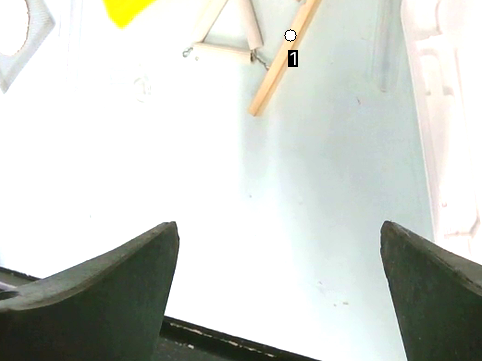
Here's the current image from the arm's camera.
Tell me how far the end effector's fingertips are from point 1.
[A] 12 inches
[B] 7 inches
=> [B] 7 inches
